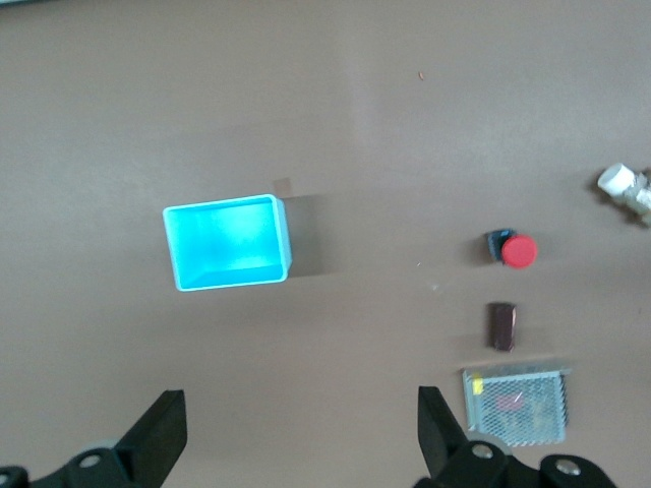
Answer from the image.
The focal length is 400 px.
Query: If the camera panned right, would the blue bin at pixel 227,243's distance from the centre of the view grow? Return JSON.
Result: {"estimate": "yes"}
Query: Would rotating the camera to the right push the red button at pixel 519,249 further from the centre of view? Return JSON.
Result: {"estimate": "no"}
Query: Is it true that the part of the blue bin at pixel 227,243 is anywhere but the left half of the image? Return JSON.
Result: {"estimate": "no"}
